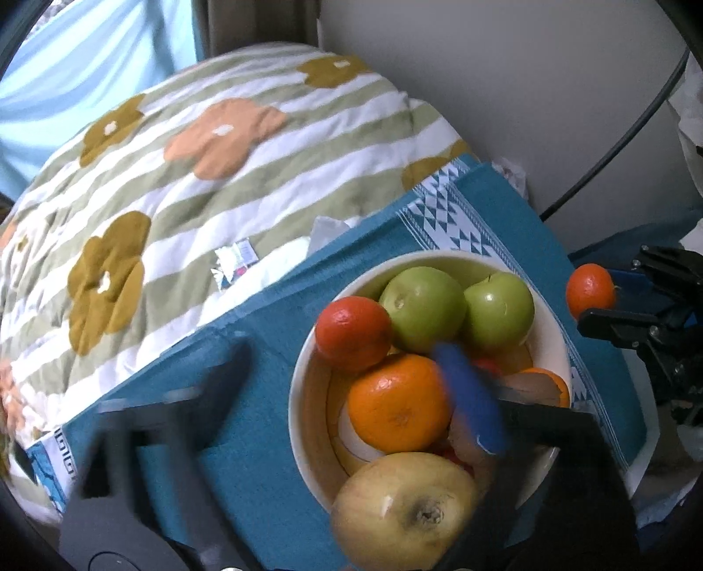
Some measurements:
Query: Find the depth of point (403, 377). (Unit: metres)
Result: 0.122
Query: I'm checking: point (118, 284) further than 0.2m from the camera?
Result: yes
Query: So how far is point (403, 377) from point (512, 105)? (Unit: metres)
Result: 0.766
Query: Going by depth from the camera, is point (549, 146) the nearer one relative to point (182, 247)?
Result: no
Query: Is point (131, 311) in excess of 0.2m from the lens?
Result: yes
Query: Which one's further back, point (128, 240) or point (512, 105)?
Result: point (512, 105)
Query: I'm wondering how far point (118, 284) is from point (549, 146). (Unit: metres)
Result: 1.019
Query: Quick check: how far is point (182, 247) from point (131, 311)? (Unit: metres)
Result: 0.143
